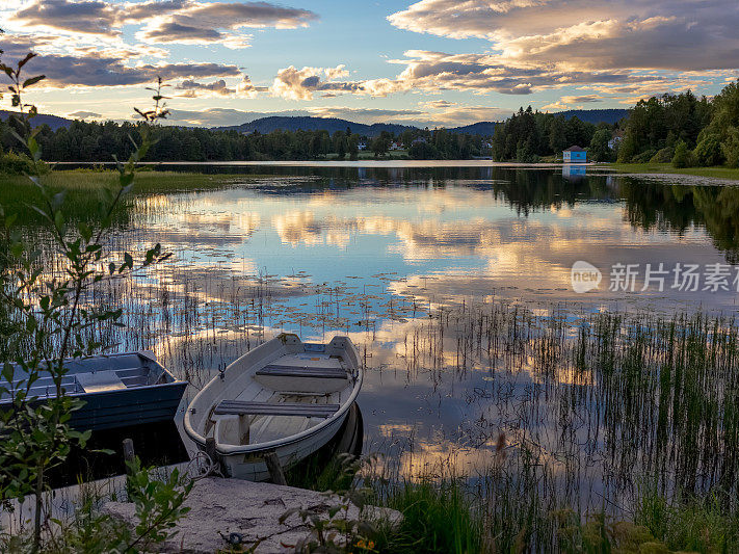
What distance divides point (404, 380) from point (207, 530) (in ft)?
19.8

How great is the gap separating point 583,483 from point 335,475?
3.26 m

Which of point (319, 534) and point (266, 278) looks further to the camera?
point (266, 278)

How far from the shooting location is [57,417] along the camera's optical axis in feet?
14.3

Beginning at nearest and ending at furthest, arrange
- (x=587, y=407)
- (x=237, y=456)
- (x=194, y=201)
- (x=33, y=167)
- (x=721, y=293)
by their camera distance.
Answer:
(x=33, y=167)
(x=237, y=456)
(x=587, y=407)
(x=721, y=293)
(x=194, y=201)

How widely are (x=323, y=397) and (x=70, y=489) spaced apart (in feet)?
13.4

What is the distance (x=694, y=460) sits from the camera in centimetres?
843

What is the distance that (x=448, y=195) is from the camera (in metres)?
55.0

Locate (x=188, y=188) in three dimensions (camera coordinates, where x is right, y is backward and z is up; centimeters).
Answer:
(-1674, -5898, 818)

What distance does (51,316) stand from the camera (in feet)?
13.2

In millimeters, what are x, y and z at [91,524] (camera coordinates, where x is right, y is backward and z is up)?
(-2069, -4769, -1845)

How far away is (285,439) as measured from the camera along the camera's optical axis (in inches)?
315

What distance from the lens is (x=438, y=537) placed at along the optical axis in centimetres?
638

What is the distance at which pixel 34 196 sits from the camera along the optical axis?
1197 inches

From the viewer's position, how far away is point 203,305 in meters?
17.0

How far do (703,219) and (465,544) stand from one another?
114ft

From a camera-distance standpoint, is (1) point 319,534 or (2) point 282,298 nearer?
(1) point 319,534

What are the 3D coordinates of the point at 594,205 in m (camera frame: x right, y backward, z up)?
(16.19, -45.19, 5.17)

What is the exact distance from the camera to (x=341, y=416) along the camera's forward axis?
9.02m

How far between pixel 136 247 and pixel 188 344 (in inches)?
523

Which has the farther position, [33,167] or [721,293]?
[721,293]

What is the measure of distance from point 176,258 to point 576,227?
67.7ft

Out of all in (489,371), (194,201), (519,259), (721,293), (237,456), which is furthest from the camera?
(194,201)
